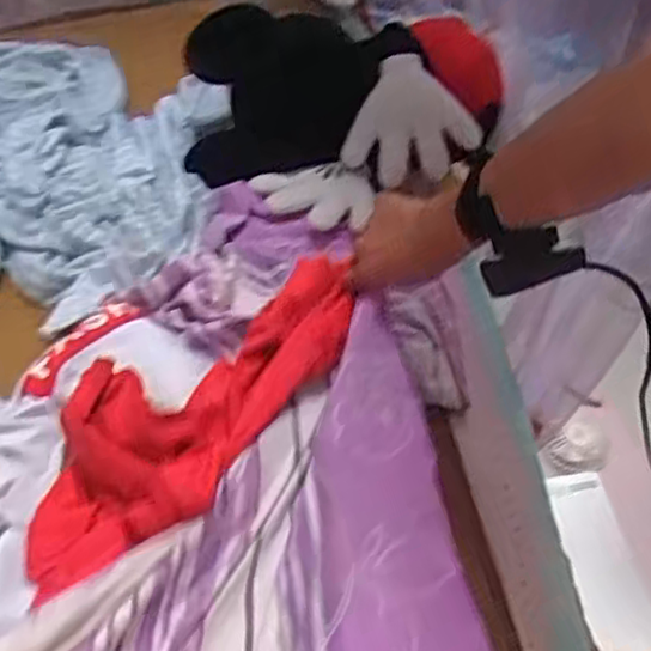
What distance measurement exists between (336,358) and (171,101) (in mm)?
541

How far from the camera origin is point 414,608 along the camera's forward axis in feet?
2.085

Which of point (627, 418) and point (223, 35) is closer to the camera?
point (223, 35)

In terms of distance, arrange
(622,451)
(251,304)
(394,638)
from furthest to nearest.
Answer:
(622,451) > (251,304) > (394,638)

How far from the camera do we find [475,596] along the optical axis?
65.0cm

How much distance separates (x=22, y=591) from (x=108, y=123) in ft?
2.080

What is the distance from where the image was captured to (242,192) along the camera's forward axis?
0.998 m

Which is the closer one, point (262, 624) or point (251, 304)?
point (262, 624)

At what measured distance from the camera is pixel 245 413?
0.652m

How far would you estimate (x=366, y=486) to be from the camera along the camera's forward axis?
2.192 feet

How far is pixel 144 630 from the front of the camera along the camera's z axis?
57.1cm

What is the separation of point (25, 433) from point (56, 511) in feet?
0.271

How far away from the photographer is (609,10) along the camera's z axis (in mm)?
1630

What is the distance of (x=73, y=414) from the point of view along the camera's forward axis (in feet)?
2.275

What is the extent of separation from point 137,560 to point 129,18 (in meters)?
1.051

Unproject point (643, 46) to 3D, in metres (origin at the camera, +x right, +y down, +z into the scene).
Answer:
(0.635, -0.557, 1.697)

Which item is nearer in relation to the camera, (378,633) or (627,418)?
(378,633)

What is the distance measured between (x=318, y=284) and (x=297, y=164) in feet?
1.025

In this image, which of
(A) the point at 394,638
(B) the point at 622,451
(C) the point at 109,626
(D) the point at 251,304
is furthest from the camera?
(B) the point at 622,451

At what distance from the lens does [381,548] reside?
2.146ft

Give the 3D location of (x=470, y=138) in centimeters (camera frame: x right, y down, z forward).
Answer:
(18.4, -23.7, 106.5)

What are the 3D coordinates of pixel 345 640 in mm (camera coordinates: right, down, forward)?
(15, 240, 614)

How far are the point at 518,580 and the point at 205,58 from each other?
66.8cm
